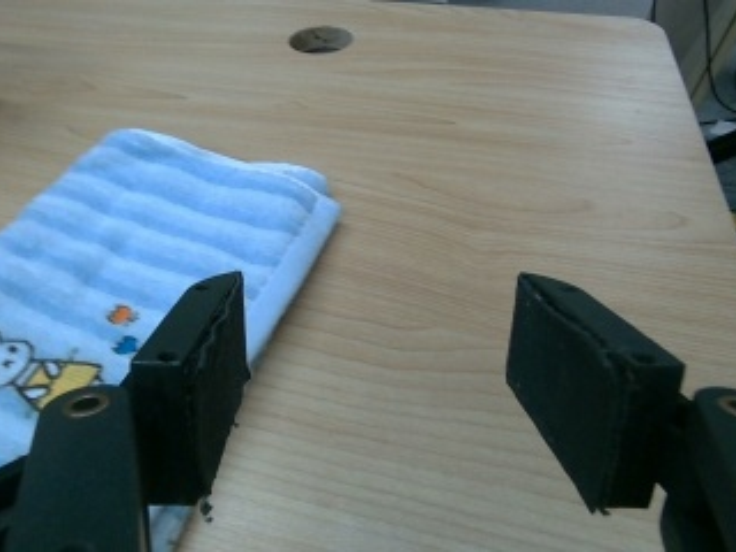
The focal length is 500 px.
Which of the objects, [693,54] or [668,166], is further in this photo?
[693,54]

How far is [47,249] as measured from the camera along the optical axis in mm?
198

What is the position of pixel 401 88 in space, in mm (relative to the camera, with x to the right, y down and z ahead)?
(21, -121, 325)

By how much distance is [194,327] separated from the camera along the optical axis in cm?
7.7

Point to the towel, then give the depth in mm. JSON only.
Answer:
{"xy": [79, 286], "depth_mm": 189}

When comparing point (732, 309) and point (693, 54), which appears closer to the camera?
point (732, 309)

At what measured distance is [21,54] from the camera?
0.370 meters

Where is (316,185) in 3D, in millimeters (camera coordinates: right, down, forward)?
(-25, -43, 238)

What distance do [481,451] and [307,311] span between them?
8.5cm

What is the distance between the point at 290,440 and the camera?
16.8 cm

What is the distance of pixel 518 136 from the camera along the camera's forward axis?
0.289 m

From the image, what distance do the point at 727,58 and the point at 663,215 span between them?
53.70 inches

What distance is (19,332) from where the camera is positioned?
174 millimetres

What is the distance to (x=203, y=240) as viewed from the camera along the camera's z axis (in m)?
0.209

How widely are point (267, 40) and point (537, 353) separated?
36.2cm

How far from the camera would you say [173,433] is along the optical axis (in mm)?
69

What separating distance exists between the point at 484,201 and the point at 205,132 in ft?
0.548
